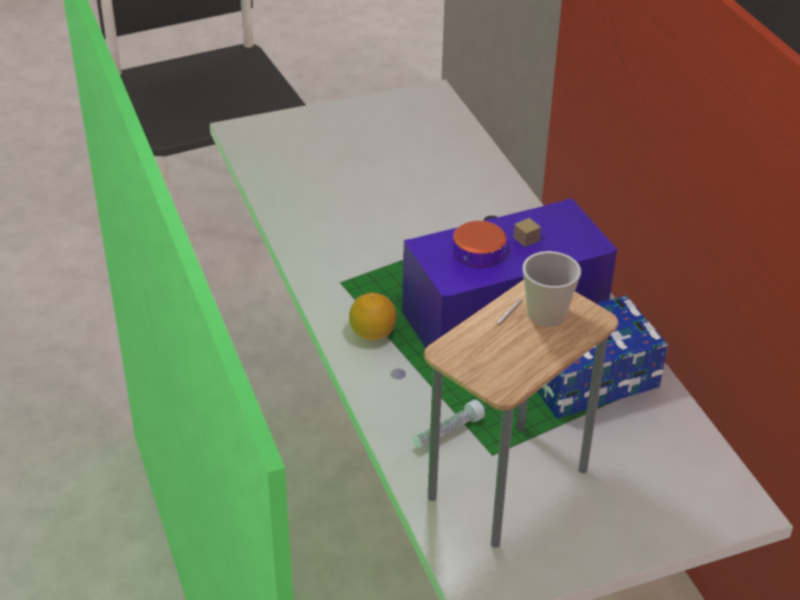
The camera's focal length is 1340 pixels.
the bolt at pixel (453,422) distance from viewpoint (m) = 2.1
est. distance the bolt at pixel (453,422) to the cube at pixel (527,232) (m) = 0.3
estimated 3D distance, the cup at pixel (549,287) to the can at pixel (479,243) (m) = 0.4
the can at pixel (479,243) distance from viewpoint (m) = 2.1
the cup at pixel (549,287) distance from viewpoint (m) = 1.8
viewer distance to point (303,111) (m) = 2.8
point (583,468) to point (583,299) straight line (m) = 0.3
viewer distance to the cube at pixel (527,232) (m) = 2.2
